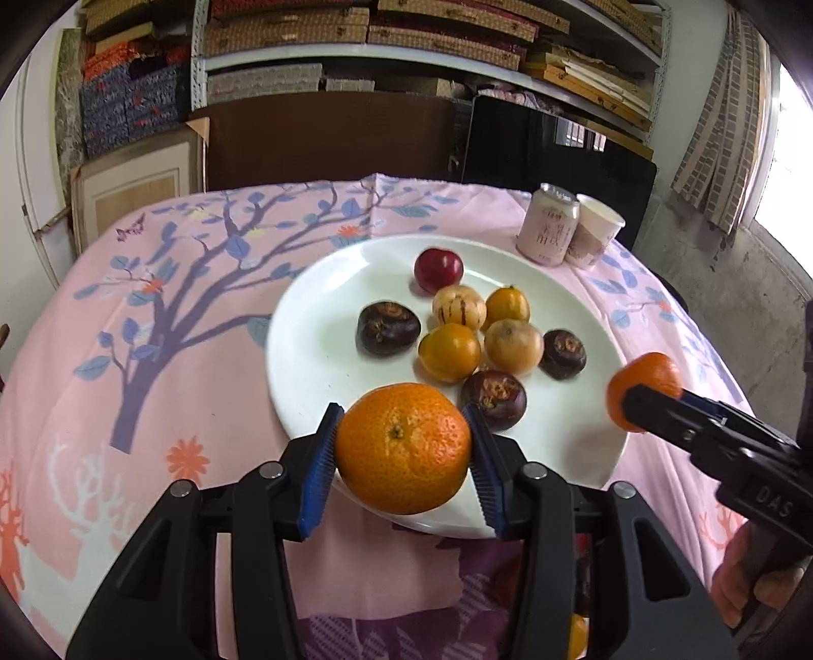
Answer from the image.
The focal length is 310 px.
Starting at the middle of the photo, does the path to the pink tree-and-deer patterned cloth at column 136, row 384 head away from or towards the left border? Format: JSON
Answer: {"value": "towards"}
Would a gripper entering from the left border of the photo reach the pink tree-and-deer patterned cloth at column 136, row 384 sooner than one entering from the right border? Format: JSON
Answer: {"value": "yes"}
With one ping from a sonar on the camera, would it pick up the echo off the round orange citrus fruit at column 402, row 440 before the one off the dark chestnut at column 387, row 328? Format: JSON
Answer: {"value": "yes"}
